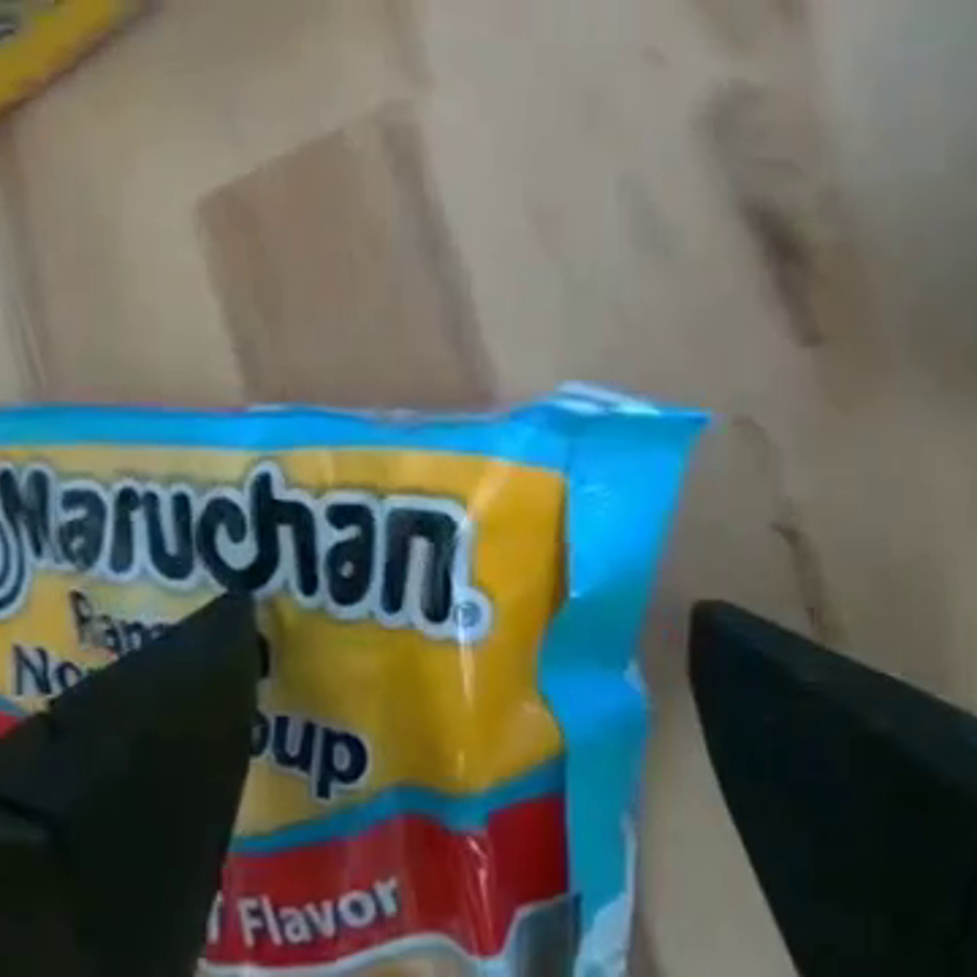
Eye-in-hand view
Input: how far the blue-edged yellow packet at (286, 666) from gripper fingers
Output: 24 mm
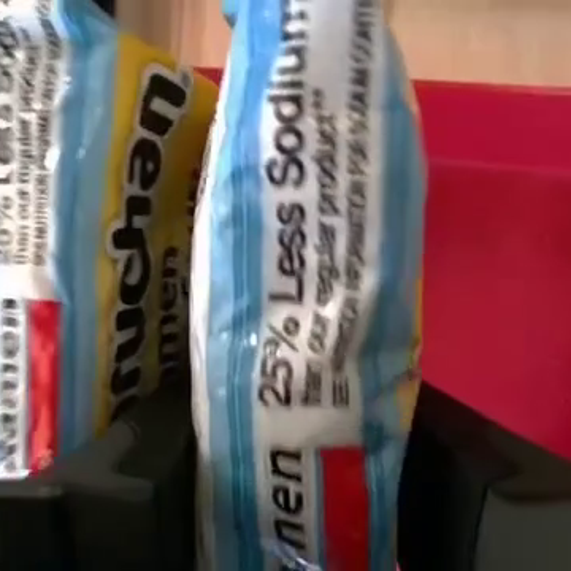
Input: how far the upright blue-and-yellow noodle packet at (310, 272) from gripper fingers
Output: 54 mm
